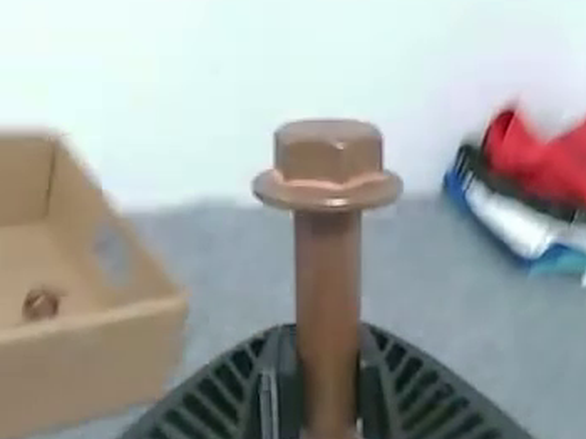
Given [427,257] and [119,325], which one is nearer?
[119,325]

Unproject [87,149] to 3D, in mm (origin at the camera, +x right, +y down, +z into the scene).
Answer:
(-145, -50, 557)

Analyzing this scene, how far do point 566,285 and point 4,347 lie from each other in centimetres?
50.6

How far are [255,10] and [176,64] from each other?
7.0cm

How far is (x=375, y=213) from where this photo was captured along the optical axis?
0.703 metres

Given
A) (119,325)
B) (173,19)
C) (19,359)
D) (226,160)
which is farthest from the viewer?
(226,160)

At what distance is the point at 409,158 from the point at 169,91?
26.3 centimetres

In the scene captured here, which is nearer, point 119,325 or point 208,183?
point 119,325

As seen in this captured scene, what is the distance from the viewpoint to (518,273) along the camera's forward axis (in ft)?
2.212

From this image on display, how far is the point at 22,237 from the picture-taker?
52.4 cm

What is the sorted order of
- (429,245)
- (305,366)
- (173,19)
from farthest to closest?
(429,245) → (173,19) → (305,366)

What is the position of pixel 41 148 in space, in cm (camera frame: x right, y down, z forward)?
(-16.4, -4.7, 51.5)

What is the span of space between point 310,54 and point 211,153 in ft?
0.367

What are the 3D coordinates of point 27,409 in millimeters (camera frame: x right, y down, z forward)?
(-126, 91, 377)

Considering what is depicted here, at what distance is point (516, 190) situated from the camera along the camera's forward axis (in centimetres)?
68.5

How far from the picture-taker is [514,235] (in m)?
0.668

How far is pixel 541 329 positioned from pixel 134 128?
1.173ft

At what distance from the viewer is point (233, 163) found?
2.056 ft

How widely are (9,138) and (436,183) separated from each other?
421 millimetres

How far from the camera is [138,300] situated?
448 mm

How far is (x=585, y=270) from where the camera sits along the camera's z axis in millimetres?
696

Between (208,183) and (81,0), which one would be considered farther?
(208,183)

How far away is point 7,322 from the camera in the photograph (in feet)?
1.490
